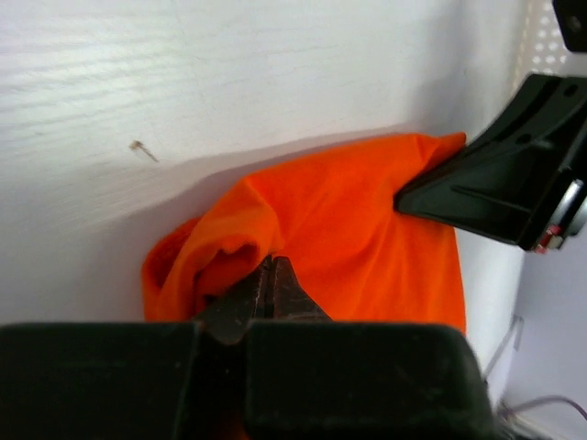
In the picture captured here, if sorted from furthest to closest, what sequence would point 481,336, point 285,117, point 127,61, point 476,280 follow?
point 481,336, point 476,280, point 285,117, point 127,61

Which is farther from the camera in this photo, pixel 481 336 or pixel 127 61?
pixel 481 336

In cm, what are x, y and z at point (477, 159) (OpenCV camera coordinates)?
(11.7, -3.9, 21.9)

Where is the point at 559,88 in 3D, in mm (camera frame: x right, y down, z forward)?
(159, -79, 207)

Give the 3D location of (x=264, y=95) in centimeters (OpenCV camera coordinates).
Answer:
(-0.9, -5.2, 14.5)

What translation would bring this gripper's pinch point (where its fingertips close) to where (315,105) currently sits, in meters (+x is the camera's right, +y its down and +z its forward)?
(0.019, -0.071, 0.017)

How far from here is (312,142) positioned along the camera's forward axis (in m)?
0.171

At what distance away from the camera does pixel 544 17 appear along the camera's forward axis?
1.095 ft

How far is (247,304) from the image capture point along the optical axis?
0.093 meters

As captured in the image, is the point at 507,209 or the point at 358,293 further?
the point at 507,209

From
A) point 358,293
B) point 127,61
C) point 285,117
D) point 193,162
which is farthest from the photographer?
point 358,293

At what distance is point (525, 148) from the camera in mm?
206

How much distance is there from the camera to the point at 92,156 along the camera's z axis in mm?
107

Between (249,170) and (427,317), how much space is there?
182 millimetres

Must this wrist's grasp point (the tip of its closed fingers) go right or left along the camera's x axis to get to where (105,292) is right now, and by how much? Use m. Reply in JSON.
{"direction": "left", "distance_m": 0.055}

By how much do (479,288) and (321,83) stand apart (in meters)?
0.389

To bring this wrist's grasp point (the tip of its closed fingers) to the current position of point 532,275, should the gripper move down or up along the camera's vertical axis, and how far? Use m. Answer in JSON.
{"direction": "down", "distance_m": 0.083}

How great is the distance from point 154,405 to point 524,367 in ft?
3.187

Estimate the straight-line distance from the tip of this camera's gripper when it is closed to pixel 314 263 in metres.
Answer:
0.030

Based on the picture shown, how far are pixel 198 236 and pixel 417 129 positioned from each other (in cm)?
17.9

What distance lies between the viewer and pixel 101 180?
11.0 centimetres

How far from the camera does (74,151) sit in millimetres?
103

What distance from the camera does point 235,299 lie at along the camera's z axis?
0.319 feet

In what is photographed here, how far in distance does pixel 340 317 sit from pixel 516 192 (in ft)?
0.457

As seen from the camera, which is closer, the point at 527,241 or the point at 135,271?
the point at 135,271

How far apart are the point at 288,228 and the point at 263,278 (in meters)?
0.043

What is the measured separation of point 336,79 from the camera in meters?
0.171
